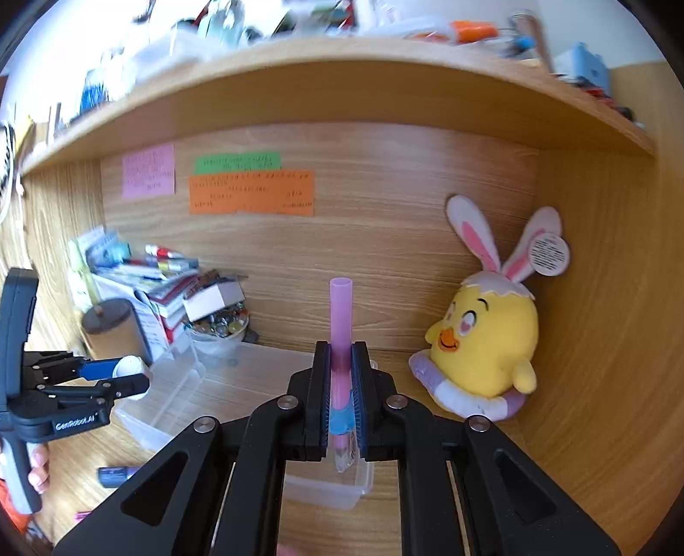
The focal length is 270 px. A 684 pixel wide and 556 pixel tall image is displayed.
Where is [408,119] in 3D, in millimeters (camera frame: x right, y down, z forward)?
(80, -190, 273)

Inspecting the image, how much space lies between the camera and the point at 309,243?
37.9 cm

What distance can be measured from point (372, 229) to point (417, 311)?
14.6cm

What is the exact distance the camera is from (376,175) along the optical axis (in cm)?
33.1

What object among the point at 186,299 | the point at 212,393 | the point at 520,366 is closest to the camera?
the point at 520,366

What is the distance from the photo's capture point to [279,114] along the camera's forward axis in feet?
0.88

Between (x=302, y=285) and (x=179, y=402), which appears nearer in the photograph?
(x=179, y=402)

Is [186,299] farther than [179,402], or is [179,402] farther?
[186,299]

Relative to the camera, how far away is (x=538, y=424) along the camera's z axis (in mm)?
226

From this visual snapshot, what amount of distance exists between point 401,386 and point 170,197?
47.6 cm

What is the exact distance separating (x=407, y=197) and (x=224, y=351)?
0.32 m

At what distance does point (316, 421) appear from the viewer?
0.07m

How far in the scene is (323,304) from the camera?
1.355ft

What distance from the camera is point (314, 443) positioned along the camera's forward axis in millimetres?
59

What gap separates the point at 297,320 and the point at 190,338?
174 mm

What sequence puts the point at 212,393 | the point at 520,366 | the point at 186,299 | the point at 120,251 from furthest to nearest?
the point at 120,251 > the point at 186,299 > the point at 212,393 > the point at 520,366

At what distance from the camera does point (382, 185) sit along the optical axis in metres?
0.34

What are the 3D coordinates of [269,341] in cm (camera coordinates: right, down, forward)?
(-12.8, 11.1, 45.0)

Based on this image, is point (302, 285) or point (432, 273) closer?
point (432, 273)

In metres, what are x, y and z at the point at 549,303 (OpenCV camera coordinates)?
(0.260, 0.030, 0.260)

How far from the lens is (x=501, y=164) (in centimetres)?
29.6

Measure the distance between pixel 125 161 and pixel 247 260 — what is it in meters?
0.33

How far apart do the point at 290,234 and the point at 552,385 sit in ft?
1.32
